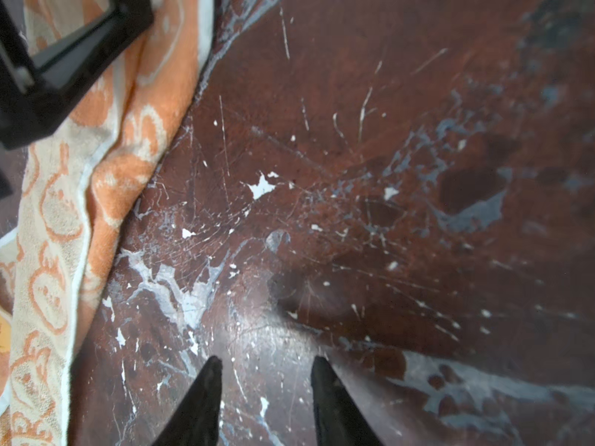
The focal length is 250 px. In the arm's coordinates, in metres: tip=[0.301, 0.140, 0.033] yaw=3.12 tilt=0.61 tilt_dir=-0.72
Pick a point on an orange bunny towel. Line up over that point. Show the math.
Orange bunny towel: at (35, 281)
Going straight down, the gripper lands at: (284, 338)
Offset right in the image ≈ -0.200 m
Offset up in the image ≈ 0.003 m
Image right, in the arm's axes = (cos(yaw), sin(yaw)) = (cos(3.12), sin(3.12)) = (-1.000, 0.022)
Image up, in the arm's axes = (-sin(yaw), cos(yaw)) = (-0.022, -1.000)
Move = offset right × image right + offset up × image up = -0.200 × (-1.000, 0.022) + 0.003 × (-0.022, -1.000) = (0.200, -0.007) m
Target = tip + move = (0.301, 0.140) + (0.200, -0.007) = (0.501, 0.133) m
Length of the move = √(0.200² + (-0.007)²) = 0.200 m
Already lined up (within 0.02 m)? 0.200 ≥ 0.02, so no
